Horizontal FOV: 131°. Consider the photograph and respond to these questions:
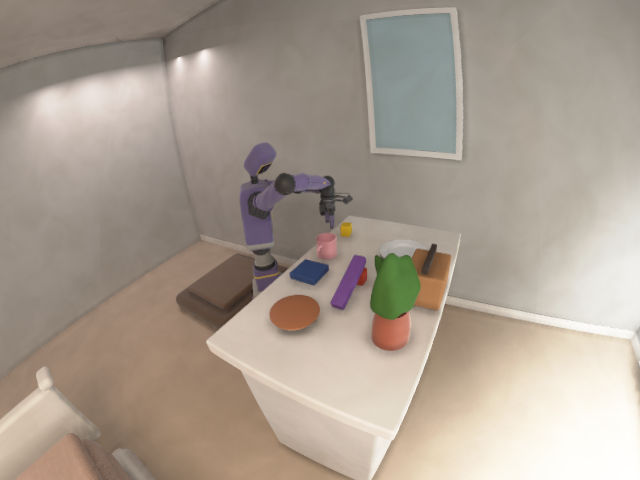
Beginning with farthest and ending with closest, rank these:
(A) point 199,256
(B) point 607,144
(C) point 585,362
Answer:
(A) point 199,256 > (C) point 585,362 > (B) point 607,144

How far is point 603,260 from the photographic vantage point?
128.0 cm

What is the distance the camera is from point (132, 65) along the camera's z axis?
2.28m

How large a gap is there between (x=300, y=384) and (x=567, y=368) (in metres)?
2.02

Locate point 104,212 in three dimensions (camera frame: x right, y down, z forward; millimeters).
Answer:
(-2398, -306, 2467)

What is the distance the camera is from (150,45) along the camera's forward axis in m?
2.37

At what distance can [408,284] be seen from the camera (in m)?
0.66

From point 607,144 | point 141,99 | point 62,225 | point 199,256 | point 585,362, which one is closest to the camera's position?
point 607,144

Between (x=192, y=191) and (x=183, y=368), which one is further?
(x=192, y=191)

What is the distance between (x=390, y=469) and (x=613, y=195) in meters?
2.16

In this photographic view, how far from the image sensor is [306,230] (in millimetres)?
2650

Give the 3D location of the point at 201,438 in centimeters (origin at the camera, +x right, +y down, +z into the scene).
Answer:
(-72.0, 120.6, 129.7)

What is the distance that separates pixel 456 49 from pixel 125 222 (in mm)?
3541

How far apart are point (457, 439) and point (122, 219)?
367.7 cm

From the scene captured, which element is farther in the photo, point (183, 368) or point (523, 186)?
point (183, 368)

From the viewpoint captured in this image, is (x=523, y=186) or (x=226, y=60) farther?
(x=226, y=60)

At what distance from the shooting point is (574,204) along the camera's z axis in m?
1.30

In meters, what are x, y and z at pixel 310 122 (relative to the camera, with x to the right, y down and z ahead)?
(-0.076, -0.938, 2.102)

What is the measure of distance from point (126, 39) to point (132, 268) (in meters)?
2.75

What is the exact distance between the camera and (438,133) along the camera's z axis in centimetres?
159.6

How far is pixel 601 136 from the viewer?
1.02 metres

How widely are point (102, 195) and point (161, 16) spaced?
2.00 m

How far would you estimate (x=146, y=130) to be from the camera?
2.71 metres
